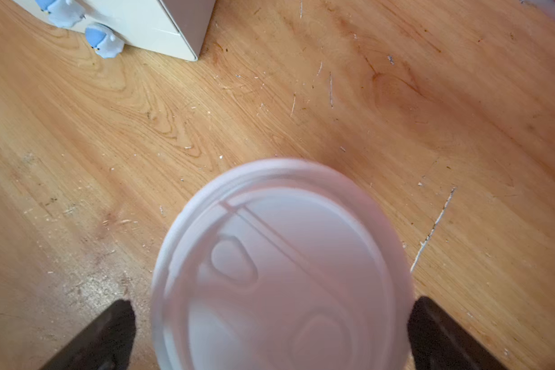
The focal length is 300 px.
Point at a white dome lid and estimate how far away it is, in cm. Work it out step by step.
Pixel: (282, 285)
Edges: (152, 289), (411, 289)
Span in the image = 411 - 152 = 259 px
Physical span ≈ 8.2 cm
Distance from the camera = focal length * physical span / span in the image = 300 * 8.2 / 259 = 9.5 cm
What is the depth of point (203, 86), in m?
0.299
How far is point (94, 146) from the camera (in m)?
0.294
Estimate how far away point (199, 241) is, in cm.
9.6
